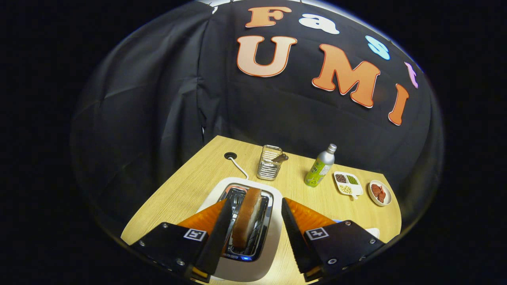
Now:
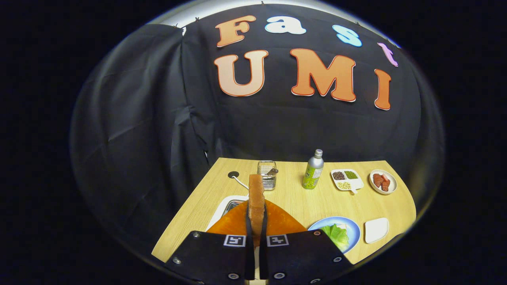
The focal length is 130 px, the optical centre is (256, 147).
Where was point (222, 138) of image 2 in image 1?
[224, 116]
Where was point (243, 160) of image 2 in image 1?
[243, 143]
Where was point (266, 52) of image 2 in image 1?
[295, 40]
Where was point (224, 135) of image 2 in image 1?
[227, 114]
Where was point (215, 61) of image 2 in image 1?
[239, 39]
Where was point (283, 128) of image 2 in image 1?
[293, 117]
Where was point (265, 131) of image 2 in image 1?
[273, 117]
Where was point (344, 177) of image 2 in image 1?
[345, 181]
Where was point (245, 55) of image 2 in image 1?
[273, 39]
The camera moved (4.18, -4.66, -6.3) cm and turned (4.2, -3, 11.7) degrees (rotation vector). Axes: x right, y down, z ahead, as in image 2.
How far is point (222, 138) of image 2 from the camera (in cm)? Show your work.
Same point in image 1: (224, 116)
Lens distortion: too large to triangulate
Estimated depth ~ 90.3 cm
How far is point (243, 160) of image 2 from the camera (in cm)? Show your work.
Same point in image 1: (243, 143)
Lens distortion: small
Without the rotation = (243, 143) rotated by (-4.2, 3, -11.7) degrees = (250, 154)
Parallax in x = 250 - 243 = 7 px, too small to triangulate
Estimated depth ~ 72.2 cm
